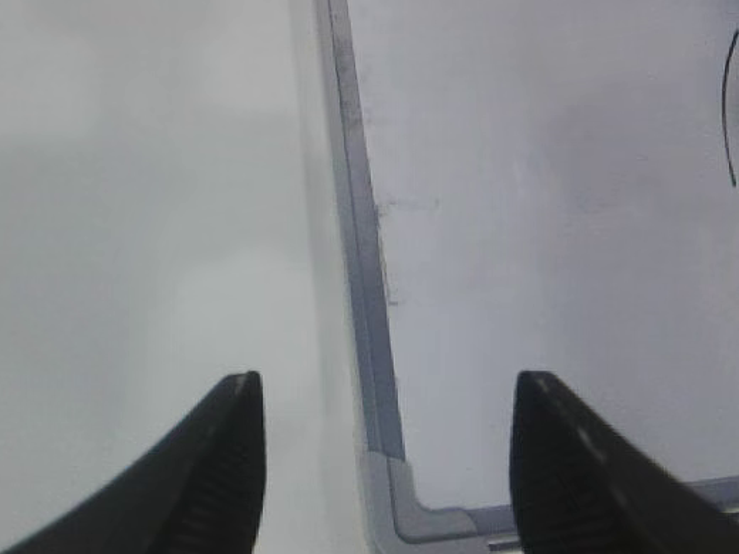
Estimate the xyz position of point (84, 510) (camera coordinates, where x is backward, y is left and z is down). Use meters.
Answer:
(-0.079, 0.031, 0.026)

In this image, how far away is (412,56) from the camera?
1.286 feet

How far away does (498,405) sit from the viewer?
326 millimetres

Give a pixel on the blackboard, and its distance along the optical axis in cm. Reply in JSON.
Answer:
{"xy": [560, 93], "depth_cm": 39.1}

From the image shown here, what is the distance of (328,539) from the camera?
0.30 m

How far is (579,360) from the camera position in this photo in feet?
1.10

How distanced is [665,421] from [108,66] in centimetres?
33.6

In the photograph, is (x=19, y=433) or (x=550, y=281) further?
(x=550, y=281)

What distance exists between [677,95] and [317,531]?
304 millimetres

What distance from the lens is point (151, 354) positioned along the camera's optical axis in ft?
1.07

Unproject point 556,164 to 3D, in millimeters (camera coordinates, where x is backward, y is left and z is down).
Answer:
(-374, -101, -61)

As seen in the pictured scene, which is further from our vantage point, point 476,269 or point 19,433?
point 476,269

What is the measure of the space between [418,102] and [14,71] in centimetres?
21.7

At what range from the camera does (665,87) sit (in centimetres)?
39.8

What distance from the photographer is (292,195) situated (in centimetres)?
35.9

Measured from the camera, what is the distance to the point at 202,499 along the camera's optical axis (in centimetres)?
8.7

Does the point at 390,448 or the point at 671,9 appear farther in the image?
the point at 671,9

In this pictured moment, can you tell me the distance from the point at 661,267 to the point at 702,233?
0.106 ft
